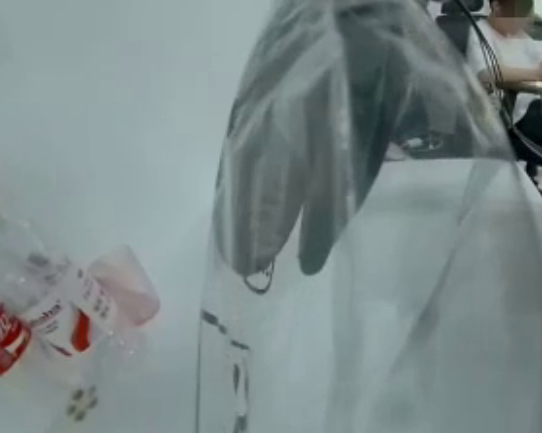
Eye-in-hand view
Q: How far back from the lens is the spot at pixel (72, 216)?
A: Roughly 34.6 cm
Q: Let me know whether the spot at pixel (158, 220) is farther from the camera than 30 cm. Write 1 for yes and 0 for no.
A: 1
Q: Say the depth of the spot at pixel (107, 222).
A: Roughly 39.7 cm
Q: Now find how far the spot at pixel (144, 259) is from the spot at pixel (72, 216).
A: Roughly 14.1 cm
